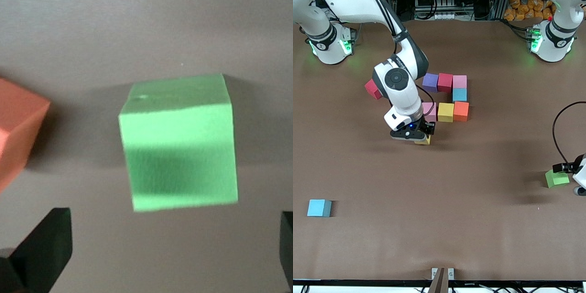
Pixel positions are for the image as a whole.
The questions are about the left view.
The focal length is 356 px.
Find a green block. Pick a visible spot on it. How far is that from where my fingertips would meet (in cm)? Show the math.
Where the fingertips would meet: pixel (176, 228), depth ~ 16.4 cm
Green block: pixel (180, 143), depth ~ 19.4 cm
Ahead = object depth - fingertip depth = 19.4 - 16.4 = 3.0 cm
Right of the fingertips ~ 0.1 cm
Down from the fingertips ~ -3.6 cm
Total distance = sqrt(ahead**2 + right**2 + down**2) = sqrt(3.0**2 + 0.1**2 + (-3.6)**2) = 4.7 cm
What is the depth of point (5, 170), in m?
0.22
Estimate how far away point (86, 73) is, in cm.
24.1
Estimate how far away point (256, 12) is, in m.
0.23
